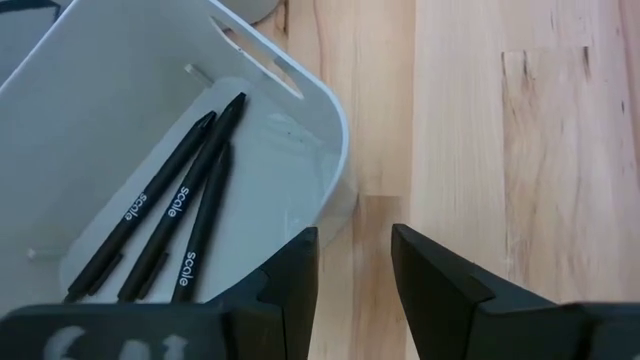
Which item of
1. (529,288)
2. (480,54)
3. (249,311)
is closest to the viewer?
(249,311)

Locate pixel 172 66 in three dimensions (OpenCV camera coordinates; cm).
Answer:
(-7.9, -6.1, 16.8)

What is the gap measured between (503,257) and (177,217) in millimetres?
167

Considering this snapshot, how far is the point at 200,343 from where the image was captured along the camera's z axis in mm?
37

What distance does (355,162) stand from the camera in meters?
0.170

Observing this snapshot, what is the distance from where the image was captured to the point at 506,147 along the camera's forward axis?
6.06 inches

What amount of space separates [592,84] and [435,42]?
76 mm

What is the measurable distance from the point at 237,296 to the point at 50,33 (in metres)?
0.136

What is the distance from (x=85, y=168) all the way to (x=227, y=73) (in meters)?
0.093

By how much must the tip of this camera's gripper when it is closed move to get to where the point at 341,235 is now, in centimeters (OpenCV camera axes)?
(-0.1, 0.7, 5.5)

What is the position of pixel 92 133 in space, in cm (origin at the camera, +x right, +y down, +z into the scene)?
(-11.7, -2.6, 16.3)

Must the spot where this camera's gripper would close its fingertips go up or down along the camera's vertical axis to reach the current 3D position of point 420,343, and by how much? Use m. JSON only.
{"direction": "down", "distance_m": 0.022}

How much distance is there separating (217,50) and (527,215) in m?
0.169

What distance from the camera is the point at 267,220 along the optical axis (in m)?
0.173

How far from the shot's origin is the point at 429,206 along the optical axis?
157 millimetres

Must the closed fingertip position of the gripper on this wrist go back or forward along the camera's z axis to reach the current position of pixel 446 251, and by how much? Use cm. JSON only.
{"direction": "back", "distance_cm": 2.6}

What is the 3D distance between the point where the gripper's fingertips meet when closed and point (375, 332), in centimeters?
6.7

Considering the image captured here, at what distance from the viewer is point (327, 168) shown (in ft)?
0.558

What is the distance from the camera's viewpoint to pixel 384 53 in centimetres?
17.8

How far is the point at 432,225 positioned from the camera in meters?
0.155

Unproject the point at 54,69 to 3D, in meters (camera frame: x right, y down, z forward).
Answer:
(-0.112, -0.047, 0.133)

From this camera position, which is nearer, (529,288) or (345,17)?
(529,288)

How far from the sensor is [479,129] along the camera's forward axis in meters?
0.158

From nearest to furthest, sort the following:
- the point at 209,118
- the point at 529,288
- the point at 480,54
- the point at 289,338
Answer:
1. the point at 289,338
2. the point at 529,288
3. the point at 480,54
4. the point at 209,118

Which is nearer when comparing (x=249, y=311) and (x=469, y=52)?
(x=249, y=311)

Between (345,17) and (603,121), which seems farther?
(345,17)

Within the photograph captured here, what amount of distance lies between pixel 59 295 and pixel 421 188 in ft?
0.715
